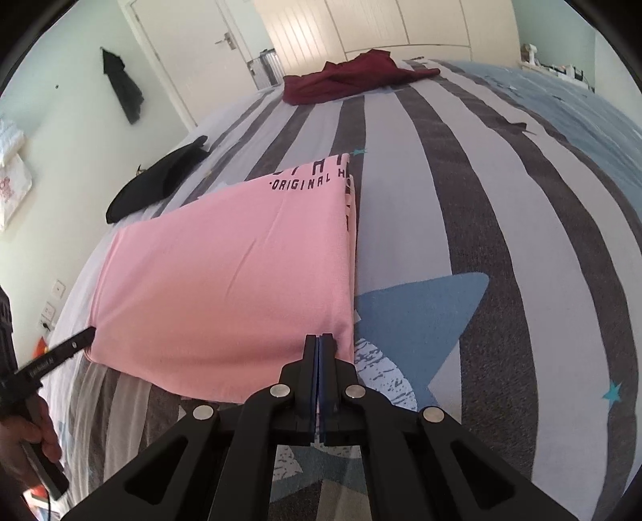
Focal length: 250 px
Along the viewing axis, the dark red garment seen at (344, 78) lies beyond the surface at (163, 309) by 22.7 cm.
Comparing the surface at (220, 92) and the surface at (342, 101), the smaller distance from the camera belongs to the surface at (342, 101).
The distance between the lens and the surface at (311, 128) is 31.9 cm.
